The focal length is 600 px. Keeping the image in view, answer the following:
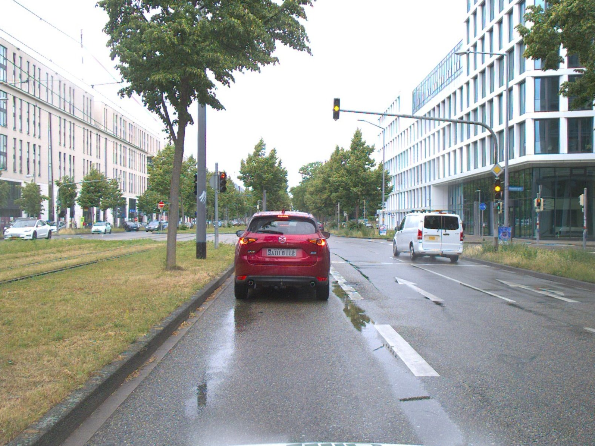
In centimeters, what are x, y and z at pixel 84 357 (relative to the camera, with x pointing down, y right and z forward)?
(124, -207, 586)

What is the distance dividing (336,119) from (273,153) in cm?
4611

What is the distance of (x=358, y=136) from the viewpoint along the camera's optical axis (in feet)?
230

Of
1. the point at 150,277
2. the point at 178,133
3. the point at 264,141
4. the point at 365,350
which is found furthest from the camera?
the point at 264,141

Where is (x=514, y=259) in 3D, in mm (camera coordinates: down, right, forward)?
(1249, 7800, 21568)

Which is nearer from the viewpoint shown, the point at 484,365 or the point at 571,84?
the point at 484,365

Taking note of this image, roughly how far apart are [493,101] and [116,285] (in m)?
53.6

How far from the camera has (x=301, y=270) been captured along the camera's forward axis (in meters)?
10.9

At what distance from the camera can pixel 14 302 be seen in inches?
410

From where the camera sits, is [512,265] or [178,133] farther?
[512,265]

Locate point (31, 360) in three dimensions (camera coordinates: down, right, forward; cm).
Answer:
(129, -264, 599)

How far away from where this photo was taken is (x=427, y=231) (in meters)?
22.7

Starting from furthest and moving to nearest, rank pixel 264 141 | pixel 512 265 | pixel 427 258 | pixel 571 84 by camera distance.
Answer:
pixel 264 141, pixel 427 258, pixel 512 265, pixel 571 84

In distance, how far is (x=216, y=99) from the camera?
16970 mm

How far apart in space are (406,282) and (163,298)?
701 centimetres

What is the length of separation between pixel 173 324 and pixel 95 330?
1.05 m

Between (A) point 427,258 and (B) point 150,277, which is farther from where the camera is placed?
(A) point 427,258

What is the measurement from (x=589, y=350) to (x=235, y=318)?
4.97 metres

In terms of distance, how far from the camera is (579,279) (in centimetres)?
1570

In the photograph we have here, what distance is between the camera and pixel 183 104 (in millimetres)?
15163

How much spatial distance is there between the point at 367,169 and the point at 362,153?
1926 millimetres

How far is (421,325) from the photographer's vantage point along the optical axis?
8966 millimetres

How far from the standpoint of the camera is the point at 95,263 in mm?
18840
